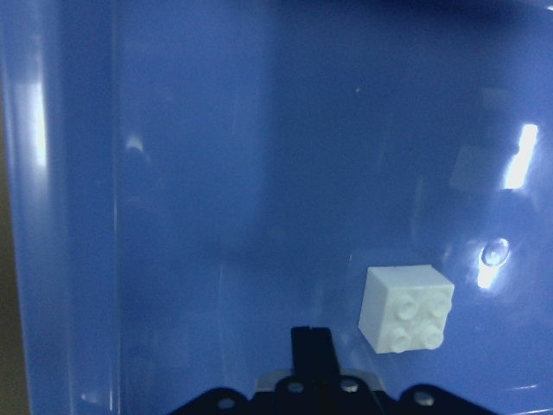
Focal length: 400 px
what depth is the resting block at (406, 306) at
Depth: 168 millimetres.
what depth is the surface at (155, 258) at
Depth: 157 millimetres.
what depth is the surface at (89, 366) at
Depth: 148 millimetres.
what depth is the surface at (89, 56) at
Depth: 118 millimetres.
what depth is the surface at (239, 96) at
Depth: 145 millimetres.
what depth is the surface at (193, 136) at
Depth: 146 millimetres.
